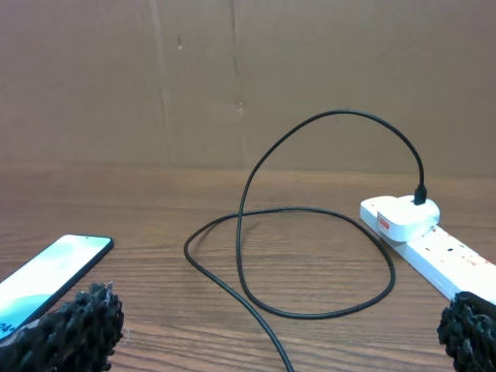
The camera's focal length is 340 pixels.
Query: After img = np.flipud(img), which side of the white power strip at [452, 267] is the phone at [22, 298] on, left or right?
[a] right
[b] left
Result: [b] left
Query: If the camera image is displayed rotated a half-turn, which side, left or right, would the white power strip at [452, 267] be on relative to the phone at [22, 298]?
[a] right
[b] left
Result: [b] left
